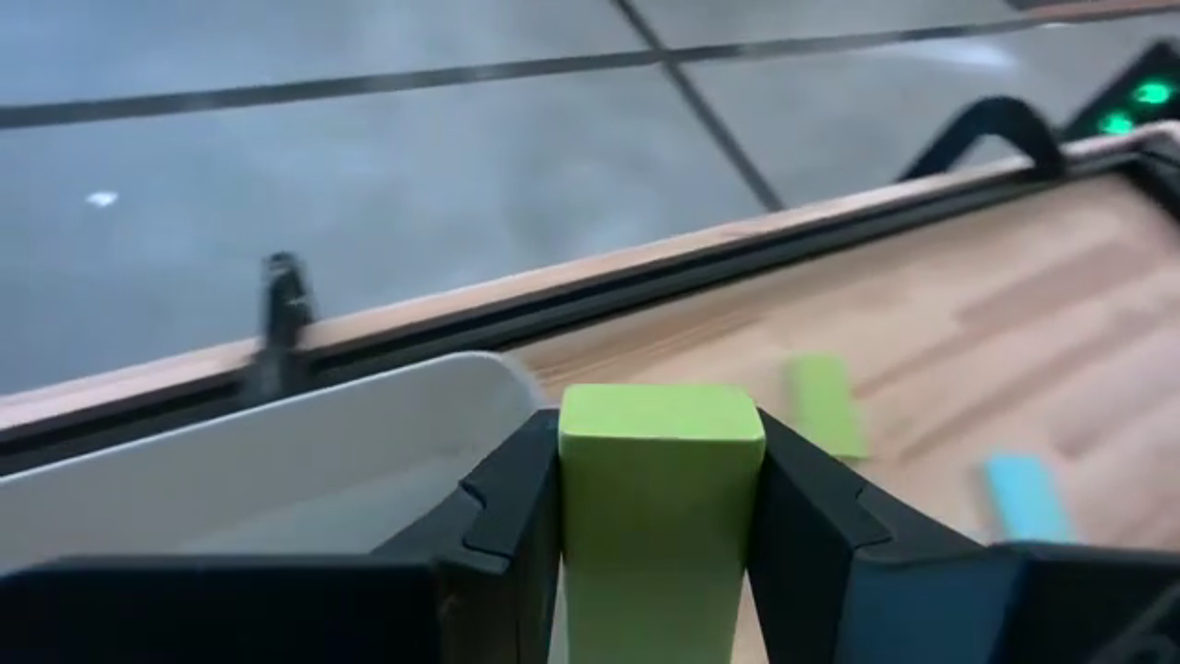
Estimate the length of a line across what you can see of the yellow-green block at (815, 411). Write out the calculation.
Real size ≈ 3.4 cm
Edge pixels: (793, 418), (852, 401)
Size in pixels = √((852 − 793)² + (418 − 401)²) = 61 px
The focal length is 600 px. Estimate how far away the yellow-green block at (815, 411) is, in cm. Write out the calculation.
Distance = focal length × real size / size in pixels = 600 × 3.4 / 61 = 33.4 cm
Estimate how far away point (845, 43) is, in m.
2.474
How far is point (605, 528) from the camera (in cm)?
9.1
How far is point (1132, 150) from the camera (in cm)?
56.0
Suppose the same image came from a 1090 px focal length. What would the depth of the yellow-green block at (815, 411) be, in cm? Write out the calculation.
Distance = focal length × real size / size in pixels = 1090 × 3.4 / 61 = 60.8 cm
